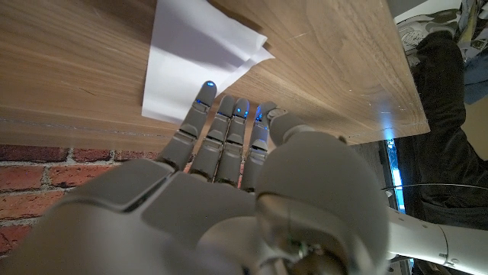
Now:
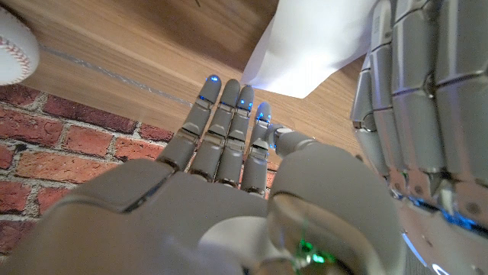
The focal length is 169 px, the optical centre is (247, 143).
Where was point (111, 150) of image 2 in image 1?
[46, 180]
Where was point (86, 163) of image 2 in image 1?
[20, 198]
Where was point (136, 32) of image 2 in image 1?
[56, 105]
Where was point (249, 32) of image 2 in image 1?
[131, 101]
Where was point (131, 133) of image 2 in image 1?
[64, 160]
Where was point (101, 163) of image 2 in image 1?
[38, 194]
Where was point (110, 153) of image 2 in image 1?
[45, 183]
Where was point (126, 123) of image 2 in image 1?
[56, 152]
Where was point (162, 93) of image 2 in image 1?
[87, 128]
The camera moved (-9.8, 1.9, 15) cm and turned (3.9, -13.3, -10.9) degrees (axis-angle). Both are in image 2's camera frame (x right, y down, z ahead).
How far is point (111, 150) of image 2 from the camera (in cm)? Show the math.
In image 1: (46, 180)
Lens distortion: small
With the camera's turn undone = (46, 180) rotated by (-3.9, 13.3, 10.9) degrees = (117, 155)
Parallax in x = 117 - 111 = 6 px, too small to triangulate
Depth ≈ 44.9 cm
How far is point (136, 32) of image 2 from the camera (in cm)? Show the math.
In image 1: (56, 105)
Lens distortion: small, but non-square pixels can throw off triangulation
Depth ≈ 16.1 cm
